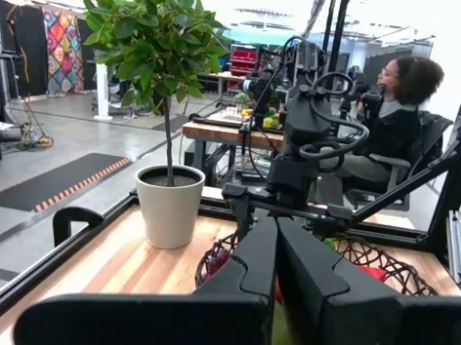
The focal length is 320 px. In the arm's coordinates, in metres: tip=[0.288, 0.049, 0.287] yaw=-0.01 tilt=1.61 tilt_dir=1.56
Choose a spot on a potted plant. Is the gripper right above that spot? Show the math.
Potted plant: at (159, 39)
Spot straight below the gripper: below the picture
Error right in the picture: about -0.153 m
Error up in the picture: about 0.395 m
Picture right, in the arm's axes = (cos(yaw), sin(yaw)) = (cos(-0.01), sin(-0.01)) = (1.000, -0.010)
Picture up, in the arm's axes = (-sin(yaw), cos(yaw)) = (0.010, 1.000)
Move = error right * picture right + error up * picture up = -0.153 * (1.000, -0.010) + 0.395 * (0.010, 1.000) = (-0.149, 0.397) m
Target = tip + move = (0.288, 0.049) + (-0.149, 0.397) = (0.139, 0.446) m
Distance to move = sqrt((-0.149)^2 + 0.397^2) = 0.424 m
Lined up (within 0.02 m)? 0.424 >= 0.02, so no
